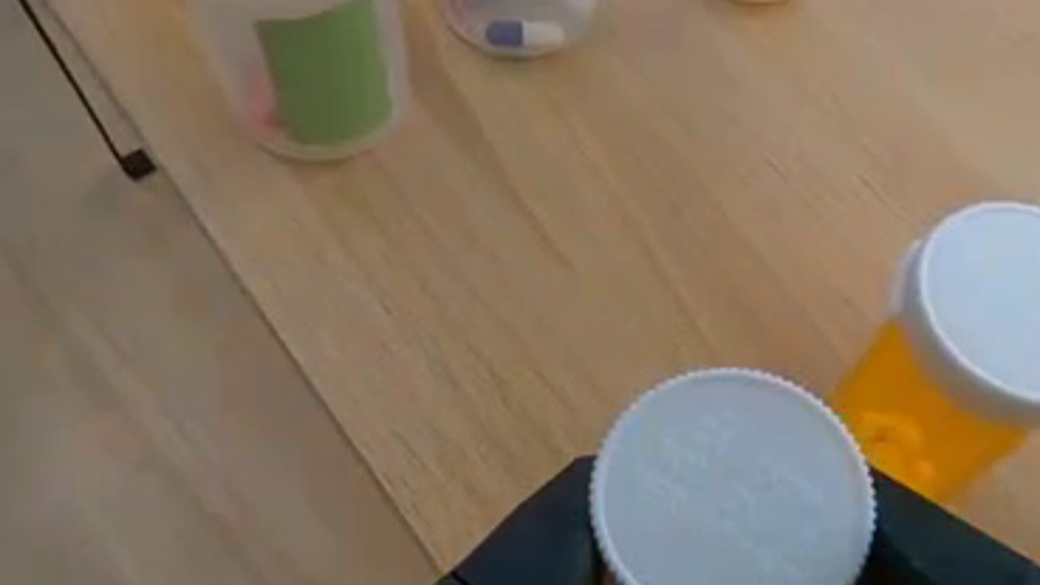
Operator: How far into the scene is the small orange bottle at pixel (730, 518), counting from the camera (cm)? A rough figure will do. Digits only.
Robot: 8
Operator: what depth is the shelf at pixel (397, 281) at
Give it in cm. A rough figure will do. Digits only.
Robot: 16
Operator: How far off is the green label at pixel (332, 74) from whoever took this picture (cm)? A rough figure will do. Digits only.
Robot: 16
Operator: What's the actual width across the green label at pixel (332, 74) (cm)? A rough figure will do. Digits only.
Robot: 2
